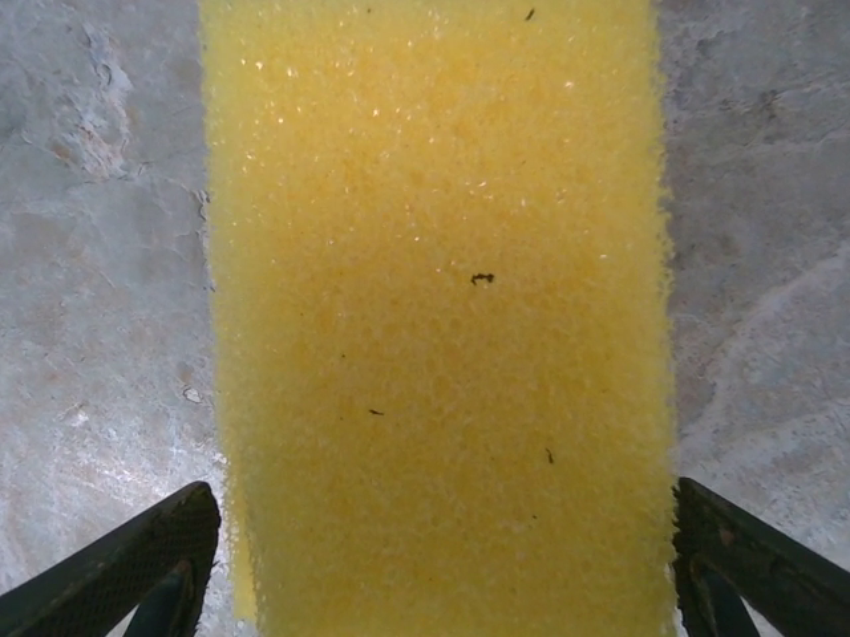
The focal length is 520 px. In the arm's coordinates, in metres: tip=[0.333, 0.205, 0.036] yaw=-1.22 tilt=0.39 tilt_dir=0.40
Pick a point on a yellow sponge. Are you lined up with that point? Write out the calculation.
Yellow sponge: pixel (438, 246)
Spot straight below the gripper: (441, 509)
Error right in the image ≈ 0.000 m
Error up in the image ≈ 0.047 m
Image right, in the arm's axes = (cos(yaw), sin(yaw)) = (cos(-1.22), sin(-1.22)) = (0.344, -0.939)
Image up, in the arm's axes = (-sin(yaw), cos(yaw)) = (0.939, 0.344)
Move = error right × image right + error up × image up = 0.000 × (0.344, -0.939) + 0.047 × (0.939, 0.344) = (0.044, 0.016) m
Goal = tip + move = (0.333, 0.205) + (0.044, 0.016) = (0.377, 0.221) m
Distance to move = √(0.044² + 0.016²) = 0.047 m
Lined up (within 0.02 m)? 0.047 ≥ 0.02, so no
